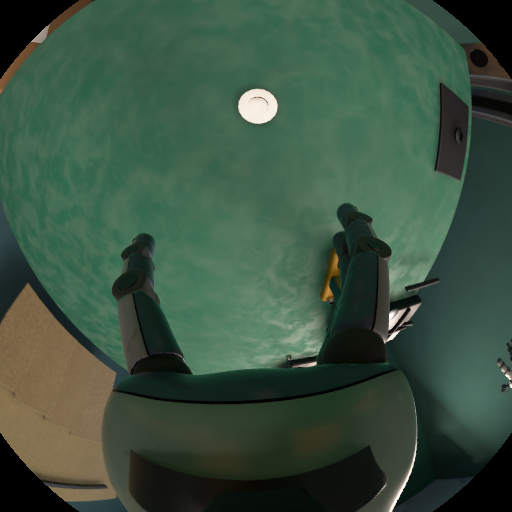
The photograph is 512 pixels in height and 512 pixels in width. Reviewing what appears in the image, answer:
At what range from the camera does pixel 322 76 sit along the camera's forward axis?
0.141 metres

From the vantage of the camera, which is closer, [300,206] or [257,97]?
[257,97]

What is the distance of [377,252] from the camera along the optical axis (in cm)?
6.8

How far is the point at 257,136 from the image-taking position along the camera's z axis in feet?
0.618

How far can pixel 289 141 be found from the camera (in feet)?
0.635

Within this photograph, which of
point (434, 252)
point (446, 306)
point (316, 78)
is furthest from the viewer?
point (446, 306)

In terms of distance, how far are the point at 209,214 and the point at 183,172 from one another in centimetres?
6.7

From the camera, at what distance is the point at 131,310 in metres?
0.060

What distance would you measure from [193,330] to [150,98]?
0.450 meters

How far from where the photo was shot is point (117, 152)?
0.173 meters

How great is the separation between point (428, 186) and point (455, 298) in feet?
6.541

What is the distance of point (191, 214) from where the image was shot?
0.241m

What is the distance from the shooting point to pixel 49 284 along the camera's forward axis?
0.295 metres

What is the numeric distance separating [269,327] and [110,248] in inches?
14.57

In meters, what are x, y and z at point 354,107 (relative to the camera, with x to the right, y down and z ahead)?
(0.126, -0.190, 0.163)

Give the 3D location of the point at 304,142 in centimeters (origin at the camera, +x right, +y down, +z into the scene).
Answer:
(5.9, -13.8, 19.4)

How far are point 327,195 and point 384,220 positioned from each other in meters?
0.127

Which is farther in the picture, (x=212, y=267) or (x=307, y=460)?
(x=212, y=267)

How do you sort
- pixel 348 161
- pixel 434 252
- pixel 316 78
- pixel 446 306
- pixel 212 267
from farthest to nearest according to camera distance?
pixel 446 306
pixel 434 252
pixel 212 267
pixel 348 161
pixel 316 78

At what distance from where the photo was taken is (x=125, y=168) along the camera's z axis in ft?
0.620

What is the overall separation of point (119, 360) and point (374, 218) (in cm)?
97.2

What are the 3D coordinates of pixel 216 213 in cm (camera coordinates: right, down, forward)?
(-5.3, -5.7, 24.3)
